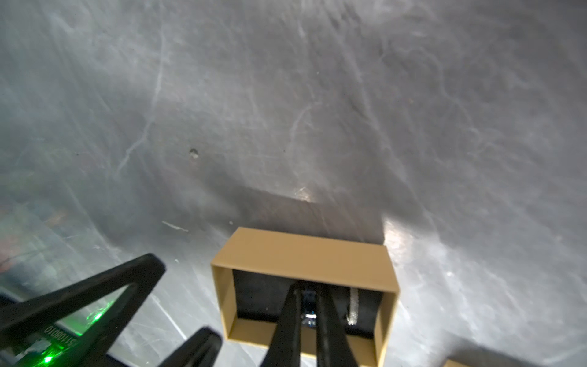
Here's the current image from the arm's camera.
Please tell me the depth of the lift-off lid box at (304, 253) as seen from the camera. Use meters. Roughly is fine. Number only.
0.09
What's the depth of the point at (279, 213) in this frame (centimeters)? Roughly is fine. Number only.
11
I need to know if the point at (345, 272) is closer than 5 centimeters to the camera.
no
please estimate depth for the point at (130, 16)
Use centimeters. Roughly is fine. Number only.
9
